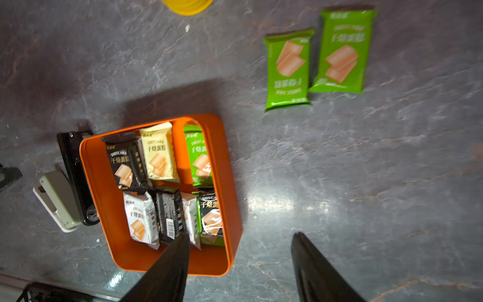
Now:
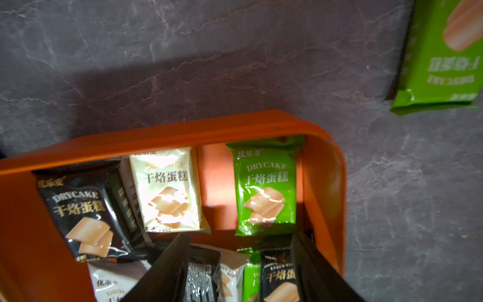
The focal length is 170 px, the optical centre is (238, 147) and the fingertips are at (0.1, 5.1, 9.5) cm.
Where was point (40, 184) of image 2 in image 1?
[107, 148]
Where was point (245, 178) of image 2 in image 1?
[191, 149]
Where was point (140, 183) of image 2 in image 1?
[145, 151]
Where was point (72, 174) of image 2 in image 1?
[118, 143]
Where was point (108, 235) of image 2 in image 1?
[130, 174]
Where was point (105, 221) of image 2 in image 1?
[129, 166]
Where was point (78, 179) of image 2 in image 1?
[120, 145]
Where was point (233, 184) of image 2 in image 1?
[187, 153]
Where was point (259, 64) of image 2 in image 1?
[199, 91]
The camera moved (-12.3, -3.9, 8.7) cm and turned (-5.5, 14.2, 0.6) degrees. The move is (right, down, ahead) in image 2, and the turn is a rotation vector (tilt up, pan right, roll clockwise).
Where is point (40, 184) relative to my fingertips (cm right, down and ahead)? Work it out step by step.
Same point in image 1: (107, 148)
Lens distortion: small
Corrected for the turn = (107, 148) rotated by (5.5, -14.2, -0.6) degrees = (21, 132)
Shift in y = 132 - 184 = -52 px
Pixels from centre = 132 - 147 = -15 px
Depth = (focal length * move down - pixels from centre * move ahead) / shift = (170 * (-3.9) - (-15) * 8.7) / (-52) = (-663 - (-130.5)) / (-52) = -532.5 / (-52) = 10.2 cm
Right of the camera = (x - centre x) * depth / focal length = (40 - 238) * 10.2 / 170 = -11.9 cm
Down from the camera = (y - centre y) * depth / focal length = (184 - 147) * 10.2 / 170 = 2.2 cm
From the fingertips = (right, down, depth) - fingertips = (-11.9, 2.2, 10.2) - (0.1, 5.1, 9.5) = (-12.0, -2.9, 0.7) cm
Would the fingertips close on that exact spot? no
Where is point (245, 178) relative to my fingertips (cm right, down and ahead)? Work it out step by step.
Same point in image 1: (191, 149)
Lens distortion: small
Corrected for the turn = (191, 149) rotated by (5.5, -14.2, -0.6) degrees = (141, 133)
Shift in x = 141 - 245 = -104 px
Pixels from centre = 141 - 238 = -97 px
Depth = (focal length * move right - pixels from centre * move ahead) / shift = (170 * (-12.3) - (-97) * 8.7) / (-104) = (-2091 - (-843.9)) / (-104) = -1247.1 / (-104) = 12.0 cm
Right of the camera ~ 0.5 cm
Down from the camera ~ 2.0 cm
From the fingertips = (right, down, depth) - fingertips = (0.5, 2.0, 12.0) - (0.1, 5.1, 9.5) = (0.4, -3.1, 2.5) cm
Would the fingertips close on that exact spot? no
